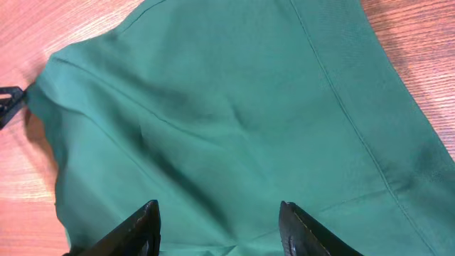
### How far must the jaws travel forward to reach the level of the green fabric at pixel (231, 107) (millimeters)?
140 millimeters

